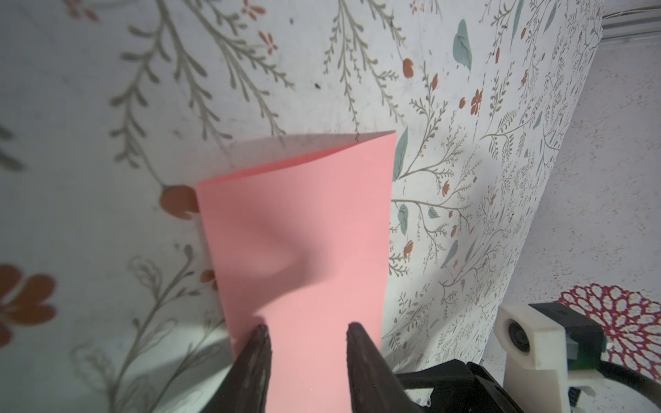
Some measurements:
From where this photo was taken, how far away is the point at (352, 119)? Answer in a sentence. Answer: It's roughly 9.6 centimetres from the lens.
does the camera sit more than 60 centimetres from the point at (489, 288)
Write 1 for yes and 0 for no. Answer: 0
Would the point at (488, 187) be more than 10 centimetres from the camera in this shot? Write 1 for yes and 0 for no. Answer: 1
Which is closer to where the photo was taken from, the point at (583, 26) or the point at (404, 224)? Answer in a sentence. Answer: That would be the point at (404, 224).
i need the depth for the point at (493, 208)
Answer in a sentence. Answer: That's 27.4 centimetres.
Estimate depth: the point at (167, 258). Answer in a sentence. Answer: I'd estimate 6.7 centimetres.
How far is the point at (352, 119) located from the point at (404, 224)? Answer in a sentence. Answer: My estimate is 8.1 centimetres.
